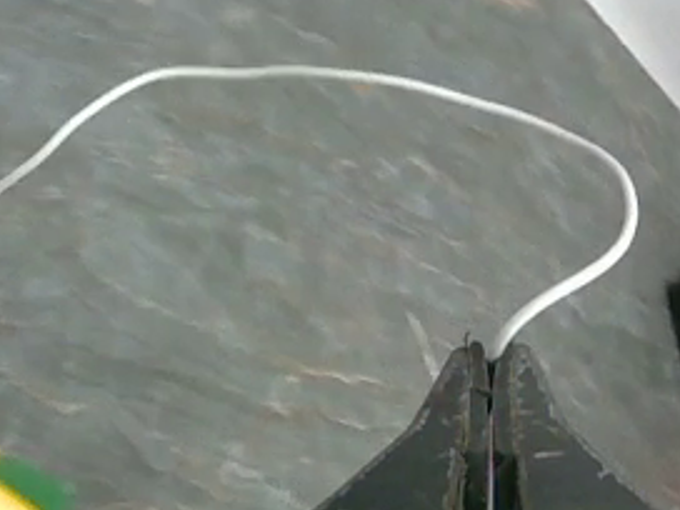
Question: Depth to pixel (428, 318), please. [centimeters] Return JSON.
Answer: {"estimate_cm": 51.7}

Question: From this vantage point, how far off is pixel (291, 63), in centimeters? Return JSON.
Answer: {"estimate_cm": 52.4}

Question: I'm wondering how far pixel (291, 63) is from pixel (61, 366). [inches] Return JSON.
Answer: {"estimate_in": 8.3}

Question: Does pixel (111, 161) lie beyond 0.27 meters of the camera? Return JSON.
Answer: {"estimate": true}

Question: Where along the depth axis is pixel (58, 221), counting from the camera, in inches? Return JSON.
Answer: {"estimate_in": 16.2}

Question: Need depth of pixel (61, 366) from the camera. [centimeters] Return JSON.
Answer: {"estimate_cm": 39.0}

